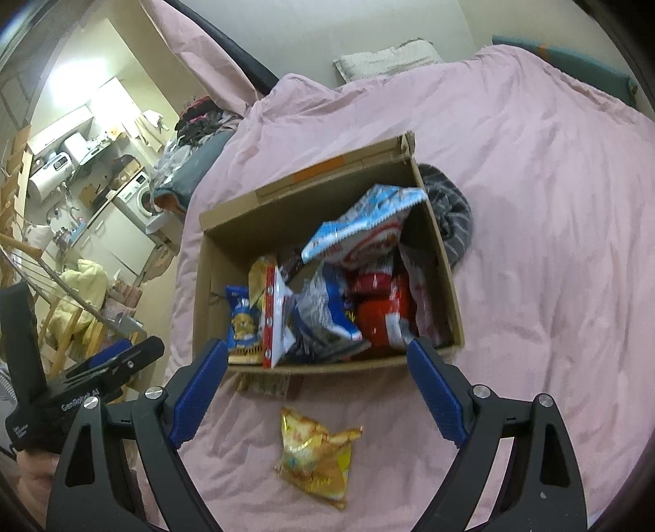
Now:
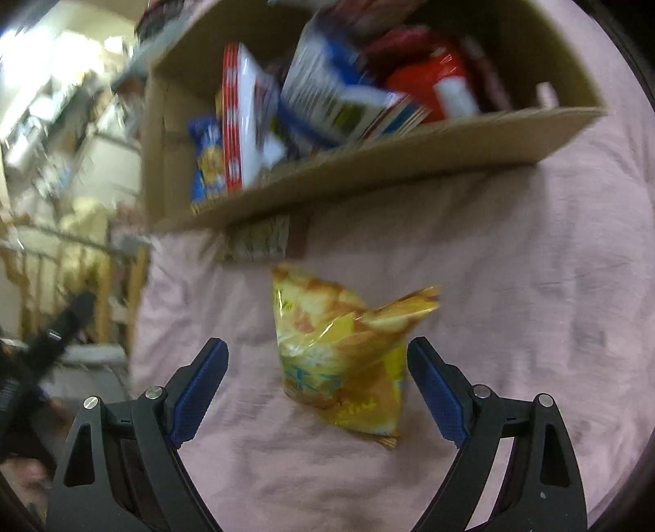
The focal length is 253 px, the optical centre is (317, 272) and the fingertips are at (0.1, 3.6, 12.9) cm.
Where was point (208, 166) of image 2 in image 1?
[238, 324]
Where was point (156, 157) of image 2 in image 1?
[204, 312]
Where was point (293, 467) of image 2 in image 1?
[275, 522]
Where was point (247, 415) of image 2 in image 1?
[246, 489]
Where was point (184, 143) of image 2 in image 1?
[222, 300]
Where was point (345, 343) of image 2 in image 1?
[317, 447]
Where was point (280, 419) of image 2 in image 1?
[270, 492]
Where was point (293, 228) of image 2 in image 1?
[292, 381]
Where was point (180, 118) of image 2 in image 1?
[221, 282]
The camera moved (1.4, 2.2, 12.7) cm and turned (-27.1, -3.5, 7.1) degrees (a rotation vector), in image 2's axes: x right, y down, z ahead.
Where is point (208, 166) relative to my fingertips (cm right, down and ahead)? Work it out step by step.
In image 1: (238, 324)
Lens distortion: too large to triangulate
Depth by eye ≈ 19.9 cm
Right of the camera ≈ -9.8 cm
Down from the camera ≈ -9.5 cm
Offset = (right, down, depth) - fingertips = (-9.8, -9.5, 19.9) - (0.1, 3.6, 12.9) = (-9.9, -13.1, 7.0) cm
Is that point where the fingertips would close? no
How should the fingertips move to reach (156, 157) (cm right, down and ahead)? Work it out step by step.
In image 1: (204, 312)
Lens distortion: too large to triangulate
Depth by eye ≈ 17.3 cm
Right of the camera ≈ -14.1 cm
Down from the camera ≈ -10.1 cm
Offset = (right, down, depth) - fingertips = (-14.1, -10.1, 17.3) - (0.1, 3.6, 12.9) = (-14.2, -13.7, 4.4) cm
Is that point where the fingertips would close? no
